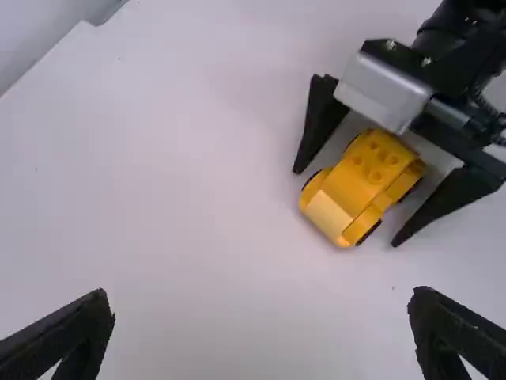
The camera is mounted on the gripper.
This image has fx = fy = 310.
To grasp the yellow car located at [356, 186], the jaws have to slide right.
The approach-axis offset between the TCP and the yellow car located at [356, 186] is 12 cm.
